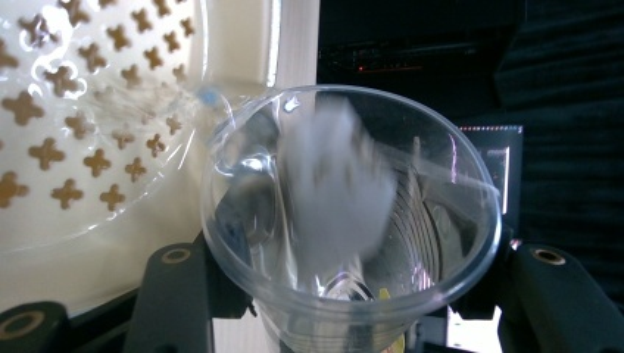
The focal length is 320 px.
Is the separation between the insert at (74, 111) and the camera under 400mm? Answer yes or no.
yes
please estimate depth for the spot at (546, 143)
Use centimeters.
approx. 176.8cm
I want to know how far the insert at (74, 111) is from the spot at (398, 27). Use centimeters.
approx. 165.4cm
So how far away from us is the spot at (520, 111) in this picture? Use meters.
approx. 1.788m
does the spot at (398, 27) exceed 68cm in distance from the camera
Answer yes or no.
yes
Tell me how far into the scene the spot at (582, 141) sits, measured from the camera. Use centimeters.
approx. 172.0cm
